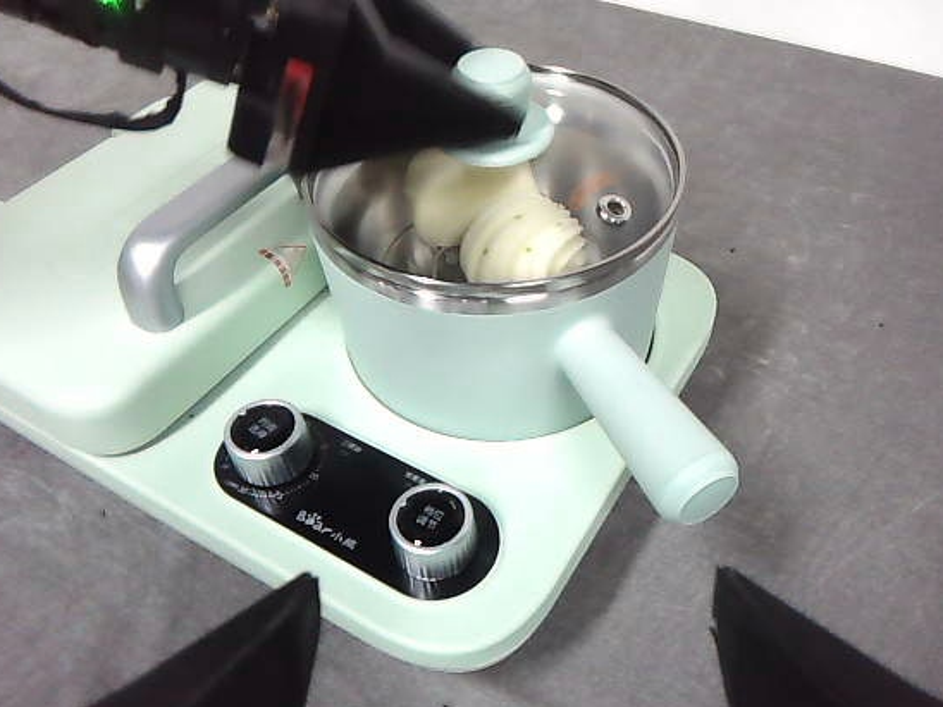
I can touch the smooth bun at (436, 190) with my fingertips by moving 3.5cm left, 3.8cm up and 26.2cm forward.
The steamer at (499, 344) is at a depth of 29.4cm.
In the pointing direction, the distance still to close between the jaws and the ridged bun at (517, 243) is 22.7cm.
With respect to the gripper tips, the lateral displacement of the steamer at (499, 344) is 0.5cm left.
